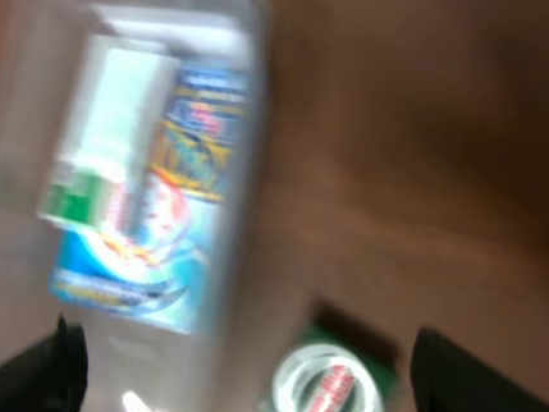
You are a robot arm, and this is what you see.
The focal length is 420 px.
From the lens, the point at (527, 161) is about 26.7 cm away.
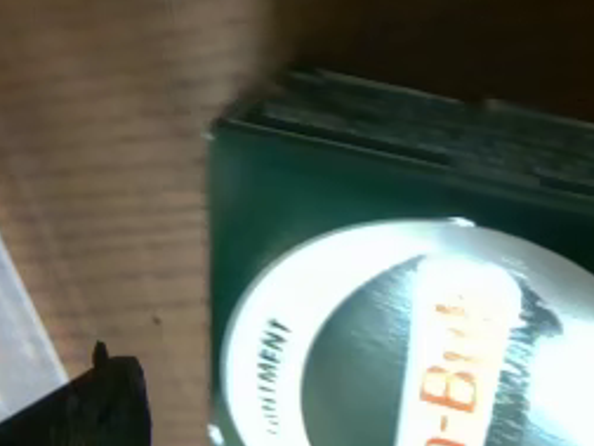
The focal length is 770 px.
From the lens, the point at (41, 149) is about 12.5 cm away.
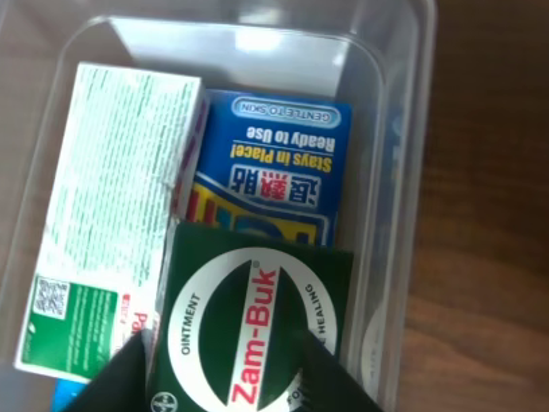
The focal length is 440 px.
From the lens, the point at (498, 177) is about 21.3 cm away.
